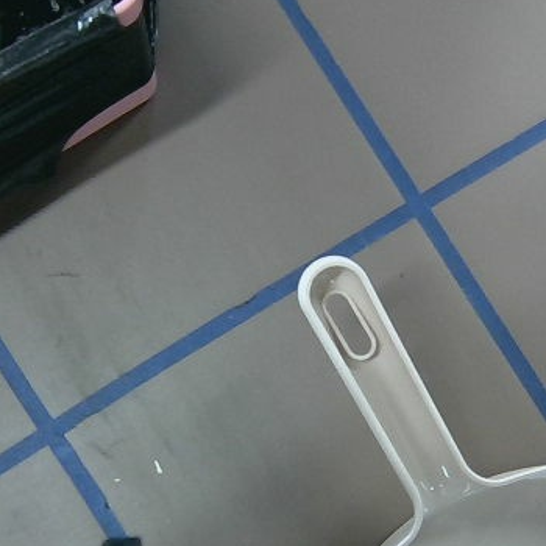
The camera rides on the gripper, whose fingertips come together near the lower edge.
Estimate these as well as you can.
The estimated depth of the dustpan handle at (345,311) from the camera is 40.3cm.
